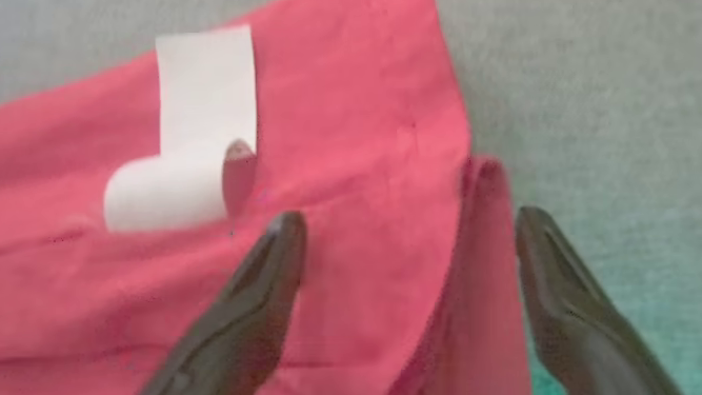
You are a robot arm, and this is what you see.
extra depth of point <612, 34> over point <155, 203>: 3 cm
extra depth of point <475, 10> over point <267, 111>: 3 cm
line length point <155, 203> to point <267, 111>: 3 cm
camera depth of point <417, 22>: 12 cm
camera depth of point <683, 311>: 10 cm
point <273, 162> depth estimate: 12 cm
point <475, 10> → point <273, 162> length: 9 cm
